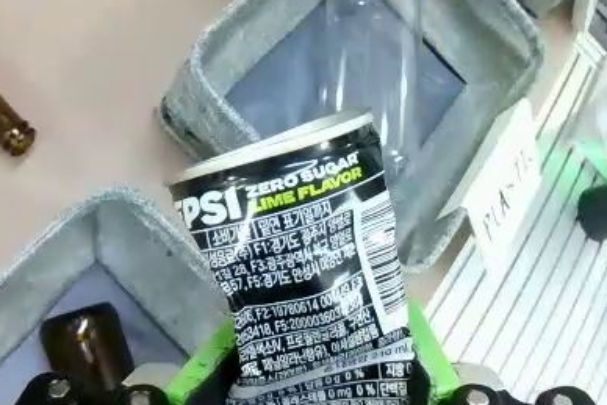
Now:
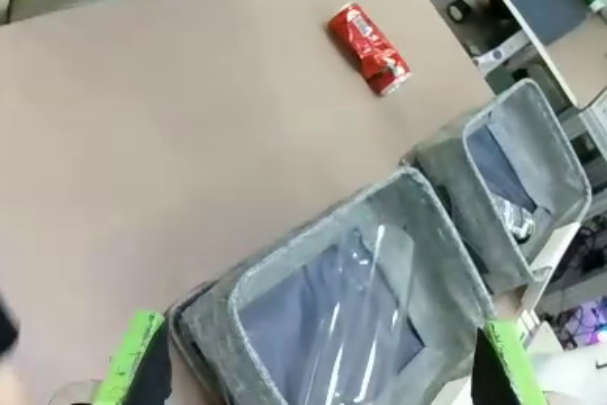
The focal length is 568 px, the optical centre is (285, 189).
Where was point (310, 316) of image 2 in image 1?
[320, 75]
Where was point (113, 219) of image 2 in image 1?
[76, 30]
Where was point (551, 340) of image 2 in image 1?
out of view
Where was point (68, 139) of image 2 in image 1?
out of view
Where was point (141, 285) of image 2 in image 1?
[121, 86]
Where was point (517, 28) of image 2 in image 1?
out of view
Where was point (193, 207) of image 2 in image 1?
out of view
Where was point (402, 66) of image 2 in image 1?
out of view
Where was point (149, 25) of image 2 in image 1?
out of view
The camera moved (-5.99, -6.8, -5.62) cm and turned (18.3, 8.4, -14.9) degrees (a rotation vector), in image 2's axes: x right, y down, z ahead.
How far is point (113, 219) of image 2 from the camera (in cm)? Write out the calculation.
Match in image 1: (76, 30)
Lens distortion: too large to triangulate
Depth by eye ~ 48.9 cm
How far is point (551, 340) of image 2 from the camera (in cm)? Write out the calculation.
Match in image 1: out of view, so can't triangulate
Depth by eye ~ 95.4 cm
